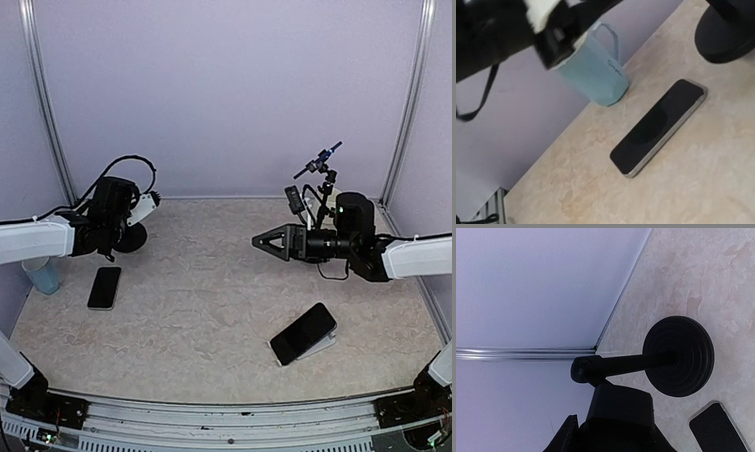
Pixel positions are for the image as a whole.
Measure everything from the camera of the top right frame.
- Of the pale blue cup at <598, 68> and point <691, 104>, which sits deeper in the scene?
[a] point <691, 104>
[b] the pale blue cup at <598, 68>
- [b] the pale blue cup at <598, 68>
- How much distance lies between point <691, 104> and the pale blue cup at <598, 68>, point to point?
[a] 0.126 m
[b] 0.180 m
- [b] 0.180 m
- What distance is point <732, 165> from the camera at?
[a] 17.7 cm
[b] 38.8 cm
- [b] 38.8 cm
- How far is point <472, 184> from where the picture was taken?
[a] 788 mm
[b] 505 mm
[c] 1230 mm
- [a] 788 mm
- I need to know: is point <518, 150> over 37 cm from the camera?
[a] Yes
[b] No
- [a] Yes
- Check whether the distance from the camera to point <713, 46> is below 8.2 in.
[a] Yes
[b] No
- [b] No
